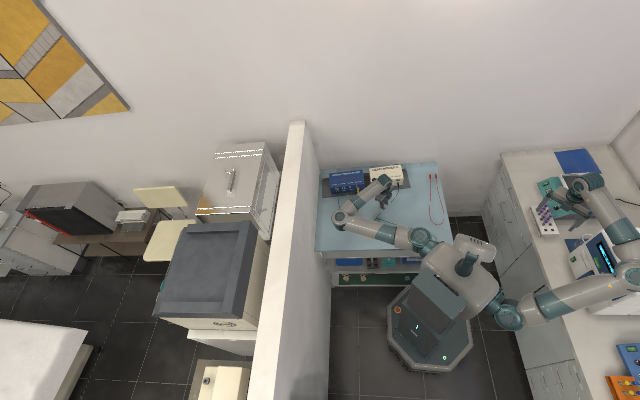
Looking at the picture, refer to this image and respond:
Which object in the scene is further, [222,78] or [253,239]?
[222,78]

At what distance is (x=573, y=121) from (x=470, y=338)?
1.500 metres

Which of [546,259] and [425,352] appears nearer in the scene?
[546,259]

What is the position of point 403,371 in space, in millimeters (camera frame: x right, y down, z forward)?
(604, 1241, 2163)

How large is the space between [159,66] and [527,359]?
112.07 inches

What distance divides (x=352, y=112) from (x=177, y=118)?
113.5cm

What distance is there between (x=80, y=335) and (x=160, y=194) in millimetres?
1091

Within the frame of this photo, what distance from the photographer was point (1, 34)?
4.912 ft

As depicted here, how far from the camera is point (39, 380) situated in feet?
5.968

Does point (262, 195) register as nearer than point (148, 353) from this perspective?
Yes

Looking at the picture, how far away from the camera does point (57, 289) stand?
307.8 cm

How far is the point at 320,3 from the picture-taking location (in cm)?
133.6

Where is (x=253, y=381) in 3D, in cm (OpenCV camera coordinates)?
(-25.0, 68.3, 112.5)

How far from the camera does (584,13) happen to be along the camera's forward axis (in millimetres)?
1313

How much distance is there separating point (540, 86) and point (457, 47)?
558 millimetres

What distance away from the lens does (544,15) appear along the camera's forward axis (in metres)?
1.328

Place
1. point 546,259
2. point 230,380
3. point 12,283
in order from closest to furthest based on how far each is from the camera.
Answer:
point 230,380
point 546,259
point 12,283

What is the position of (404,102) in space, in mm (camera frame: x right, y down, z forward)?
(496, -572, 1753)

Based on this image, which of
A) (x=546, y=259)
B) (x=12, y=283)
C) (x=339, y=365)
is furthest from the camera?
(x=12, y=283)

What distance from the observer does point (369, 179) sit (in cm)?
216.0

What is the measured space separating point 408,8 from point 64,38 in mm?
1683

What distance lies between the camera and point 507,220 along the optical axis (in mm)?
2109

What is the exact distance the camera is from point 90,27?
4.857ft
